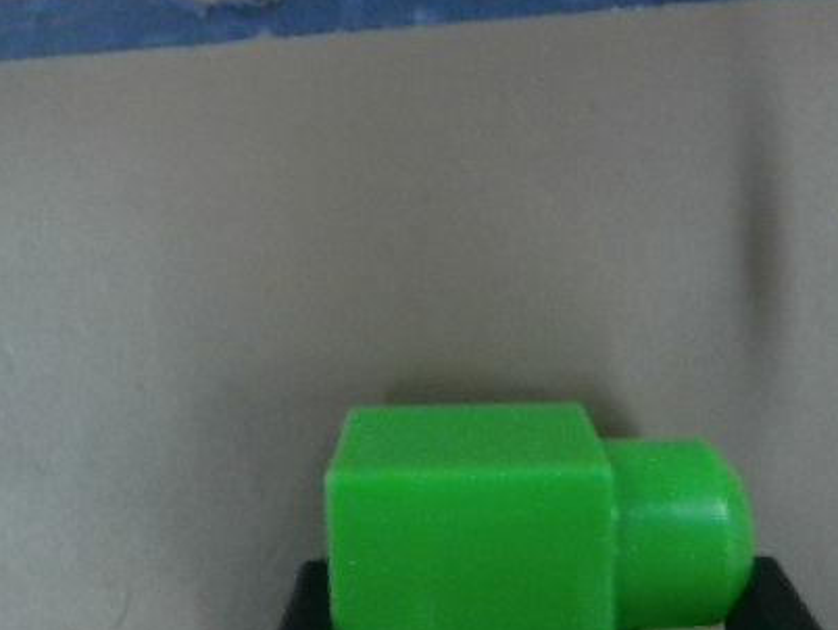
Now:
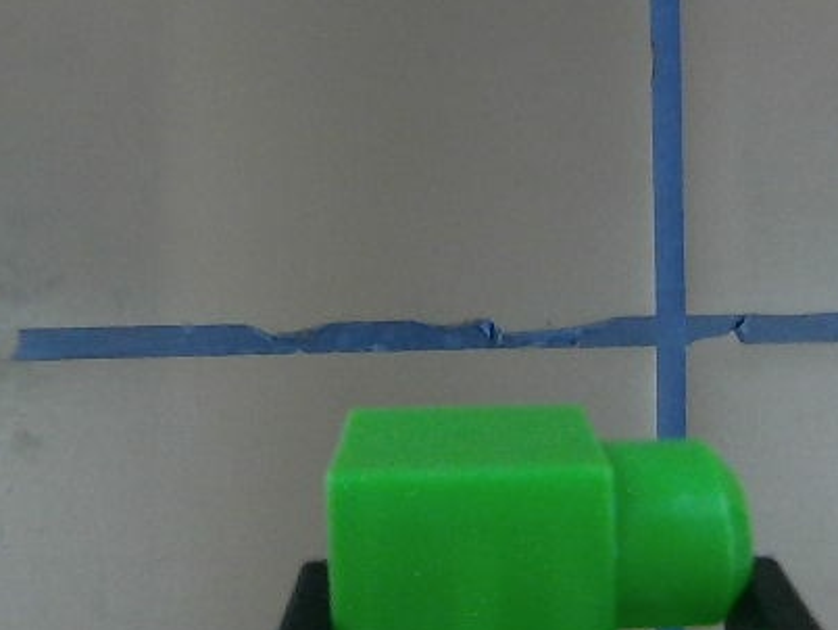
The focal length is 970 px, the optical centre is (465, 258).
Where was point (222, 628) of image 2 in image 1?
[165, 591]
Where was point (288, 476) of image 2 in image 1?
[265, 294]
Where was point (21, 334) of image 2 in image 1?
out of view
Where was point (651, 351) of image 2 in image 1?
out of view
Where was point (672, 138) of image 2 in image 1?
out of view
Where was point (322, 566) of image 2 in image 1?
on the gripper
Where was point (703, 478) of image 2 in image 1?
moved
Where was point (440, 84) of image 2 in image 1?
out of view
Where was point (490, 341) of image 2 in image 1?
out of view
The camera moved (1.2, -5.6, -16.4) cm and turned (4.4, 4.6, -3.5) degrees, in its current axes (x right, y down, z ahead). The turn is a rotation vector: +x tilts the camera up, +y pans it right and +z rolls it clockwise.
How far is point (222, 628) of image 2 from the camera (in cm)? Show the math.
In image 1: (165, 591)
Lens distortion: small
Without the rotation = (165, 591) rotated by (-4.4, -4.6, 3.5) degrees = (43, 665)
Shift in x = 43 - 222 = -179 px
Pixels from centre = 43 - 465 = -422 px
Depth = (focal length * move right - pixels from centre * move ahead) / shift = (970 * 1.2 - (-422) * (-16.4)) / (-179) = (1164 - 6920.8) / (-179) = -5756.8 / (-179) = 32.2 cm
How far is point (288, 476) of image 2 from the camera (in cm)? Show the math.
In image 1: (265, 294)
Lens distortion: small
Without the rotation = (265, 294) rotated by (-4.4, -4.6, 3.5) degrees = (177, 355)
Shift in y = 355 - 476 = -121 px
Pixels from centre = 355 - 258 = 97 px
Depth = (focal length * move down - pixels from centre * move ahead) / shift = (970 * (-5.6) - 97 * (-16.4)) / (-121) = (-5432 - (-1590.8)) / (-121) = -3841.2 / (-121) = 31.7 cm
